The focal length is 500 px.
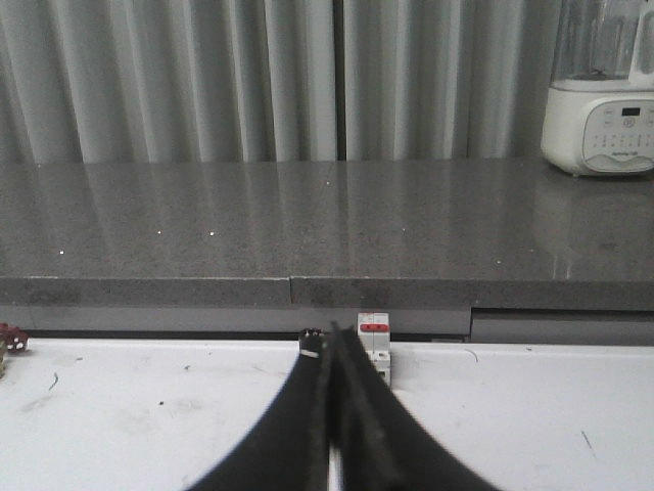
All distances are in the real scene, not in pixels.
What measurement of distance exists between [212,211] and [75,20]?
2.162 ft

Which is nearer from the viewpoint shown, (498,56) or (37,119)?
(498,56)

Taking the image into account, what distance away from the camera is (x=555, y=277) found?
0.606 m

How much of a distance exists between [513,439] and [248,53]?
0.991 metres

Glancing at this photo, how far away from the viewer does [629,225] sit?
2.453 feet

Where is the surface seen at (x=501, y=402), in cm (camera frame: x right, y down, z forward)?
(19.1, 18.2, 54.6)

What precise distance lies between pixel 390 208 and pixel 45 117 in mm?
961

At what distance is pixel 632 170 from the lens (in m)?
0.935

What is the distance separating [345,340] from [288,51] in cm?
115.5

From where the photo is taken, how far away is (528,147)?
122.5cm

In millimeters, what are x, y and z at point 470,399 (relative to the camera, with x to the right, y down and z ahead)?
(160, 181, 553)

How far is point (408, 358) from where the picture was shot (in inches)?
24.61

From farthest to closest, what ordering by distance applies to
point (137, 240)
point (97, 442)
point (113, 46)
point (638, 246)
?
point (113, 46)
point (137, 240)
point (638, 246)
point (97, 442)

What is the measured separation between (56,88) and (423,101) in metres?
0.923

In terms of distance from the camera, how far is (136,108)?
1.272 metres

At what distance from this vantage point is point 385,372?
0.560m

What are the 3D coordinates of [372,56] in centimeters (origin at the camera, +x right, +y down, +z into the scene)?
(11.3, -41.2, 117.9)

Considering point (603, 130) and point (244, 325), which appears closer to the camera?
point (244, 325)

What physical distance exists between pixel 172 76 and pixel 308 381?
1.283 metres

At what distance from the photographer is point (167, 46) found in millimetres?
1218

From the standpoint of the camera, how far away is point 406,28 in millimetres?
1119

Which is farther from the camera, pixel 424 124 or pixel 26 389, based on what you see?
pixel 424 124

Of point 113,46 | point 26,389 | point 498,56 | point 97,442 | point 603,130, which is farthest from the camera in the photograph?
point 113,46
